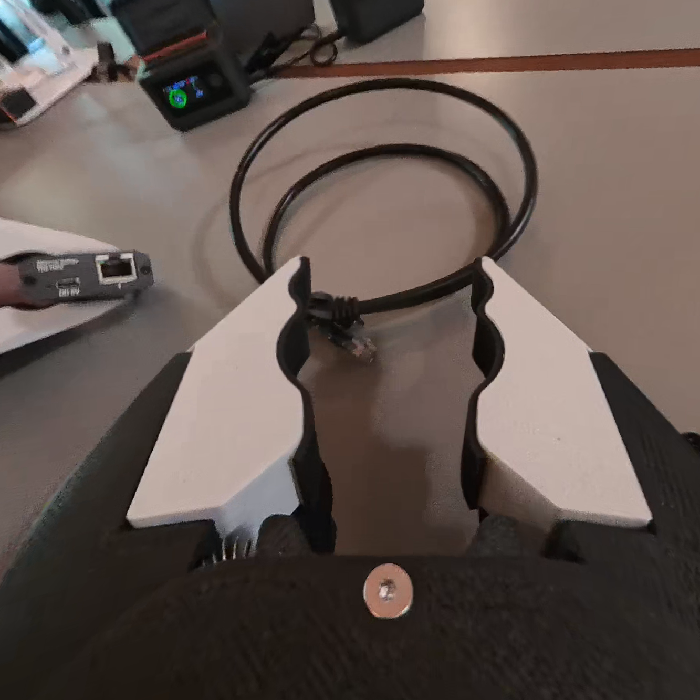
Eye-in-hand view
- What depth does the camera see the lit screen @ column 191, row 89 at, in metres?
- about 0.331 m
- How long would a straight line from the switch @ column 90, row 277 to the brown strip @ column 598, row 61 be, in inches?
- about 12.7 in
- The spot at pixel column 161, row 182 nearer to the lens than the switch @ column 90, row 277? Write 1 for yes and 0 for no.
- 0
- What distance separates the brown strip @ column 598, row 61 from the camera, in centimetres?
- about 23.6 cm
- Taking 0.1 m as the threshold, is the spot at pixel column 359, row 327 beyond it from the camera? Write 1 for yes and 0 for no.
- 1
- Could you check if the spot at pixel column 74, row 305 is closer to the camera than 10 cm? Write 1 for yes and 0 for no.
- 0
